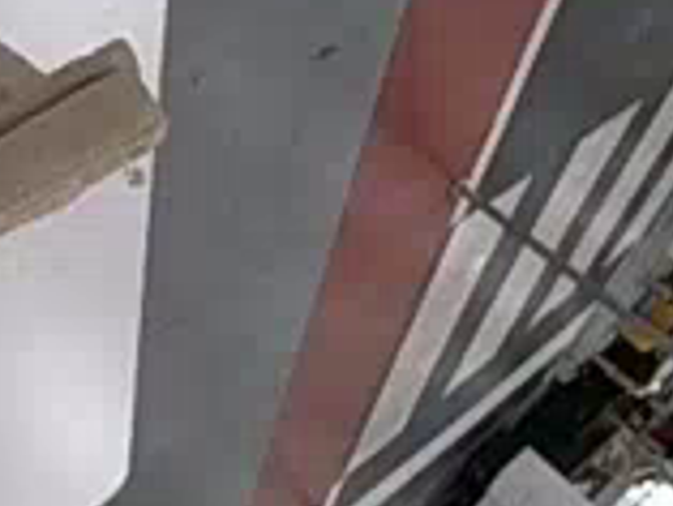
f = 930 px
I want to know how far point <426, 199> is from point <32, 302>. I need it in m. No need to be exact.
3.0 metres

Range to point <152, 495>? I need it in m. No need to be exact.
3.5 metres

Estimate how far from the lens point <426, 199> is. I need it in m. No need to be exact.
3.6 metres

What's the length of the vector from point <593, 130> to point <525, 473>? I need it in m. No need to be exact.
4.7 metres

